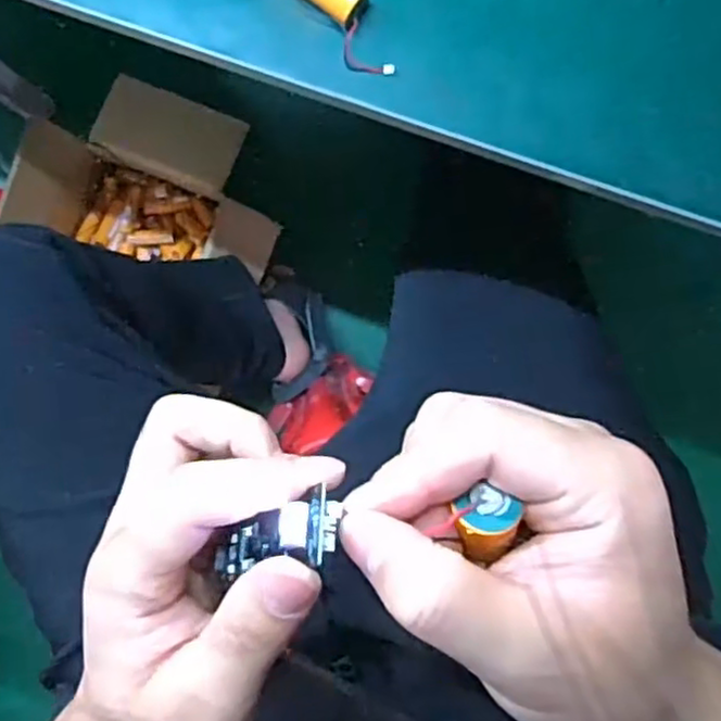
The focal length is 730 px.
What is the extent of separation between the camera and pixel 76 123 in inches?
44.55

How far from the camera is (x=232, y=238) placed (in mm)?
984

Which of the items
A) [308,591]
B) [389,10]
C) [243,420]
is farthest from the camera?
[389,10]

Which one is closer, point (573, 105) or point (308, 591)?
point (308, 591)

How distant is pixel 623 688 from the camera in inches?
9.10

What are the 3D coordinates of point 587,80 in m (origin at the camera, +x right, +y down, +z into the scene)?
(0.119, -0.153, 0.397)

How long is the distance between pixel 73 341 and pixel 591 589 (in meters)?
0.466

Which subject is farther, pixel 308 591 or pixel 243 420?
pixel 243 420

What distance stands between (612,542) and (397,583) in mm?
61

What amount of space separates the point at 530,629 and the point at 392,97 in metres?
0.277

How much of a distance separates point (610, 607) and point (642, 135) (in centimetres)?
27.0

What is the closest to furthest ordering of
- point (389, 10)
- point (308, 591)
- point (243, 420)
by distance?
point (308, 591), point (243, 420), point (389, 10)

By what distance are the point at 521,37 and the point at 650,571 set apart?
28.5 cm

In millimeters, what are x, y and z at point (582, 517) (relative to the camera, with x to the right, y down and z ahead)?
(59, 41, 223)

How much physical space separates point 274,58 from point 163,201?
72.2 centimetres

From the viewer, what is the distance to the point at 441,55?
39.0cm

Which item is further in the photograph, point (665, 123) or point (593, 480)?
point (665, 123)

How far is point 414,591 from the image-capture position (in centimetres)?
21.0

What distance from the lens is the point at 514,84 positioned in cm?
39.3

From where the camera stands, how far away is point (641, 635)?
0.233m

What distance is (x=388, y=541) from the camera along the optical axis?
21.7cm

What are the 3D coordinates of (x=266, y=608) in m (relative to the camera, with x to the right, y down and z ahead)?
(-0.029, 0.069, 0.219)

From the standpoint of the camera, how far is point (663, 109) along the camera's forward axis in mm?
402
